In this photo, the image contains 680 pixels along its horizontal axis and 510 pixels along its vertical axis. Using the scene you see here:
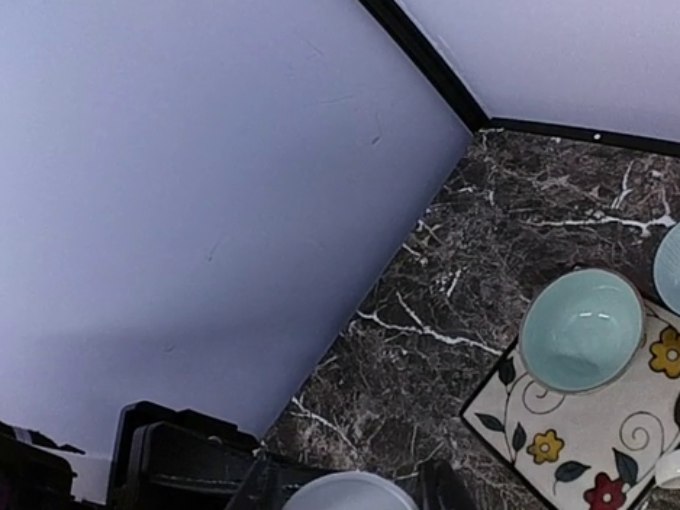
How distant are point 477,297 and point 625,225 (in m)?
0.197

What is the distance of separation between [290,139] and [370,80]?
0.152 m

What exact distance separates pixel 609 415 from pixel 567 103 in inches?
16.20

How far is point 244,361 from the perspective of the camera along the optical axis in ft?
2.356

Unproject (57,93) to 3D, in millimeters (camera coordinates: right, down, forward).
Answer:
(-337, -187, 503)

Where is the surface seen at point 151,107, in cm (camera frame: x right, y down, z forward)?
(-23.3, -17.9, 56.3)

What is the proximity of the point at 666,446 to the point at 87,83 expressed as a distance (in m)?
0.704

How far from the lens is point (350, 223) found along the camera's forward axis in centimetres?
74.1

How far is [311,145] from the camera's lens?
0.678m

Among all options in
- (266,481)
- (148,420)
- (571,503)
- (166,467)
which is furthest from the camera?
(571,503)

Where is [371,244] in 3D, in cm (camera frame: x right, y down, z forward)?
(4.9, -1.7, 76.8)

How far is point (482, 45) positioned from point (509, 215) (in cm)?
23.6

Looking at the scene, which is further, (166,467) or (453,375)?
(453,375)

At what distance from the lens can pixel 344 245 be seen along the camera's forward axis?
746 millimetres

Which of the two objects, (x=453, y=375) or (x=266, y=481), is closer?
(x=266, y=481)

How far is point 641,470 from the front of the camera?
338mm

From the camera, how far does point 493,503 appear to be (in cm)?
43.0

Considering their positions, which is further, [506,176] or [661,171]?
[506,176]

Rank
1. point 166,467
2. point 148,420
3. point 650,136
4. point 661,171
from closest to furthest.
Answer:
1. point 166,467
2. point 148,420
3. point 661,171
4. point 650,136

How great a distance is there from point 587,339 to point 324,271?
41.4cm

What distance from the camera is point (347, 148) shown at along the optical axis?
707 mm

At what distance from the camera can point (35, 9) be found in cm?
45.8

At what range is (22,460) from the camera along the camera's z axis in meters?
0.116
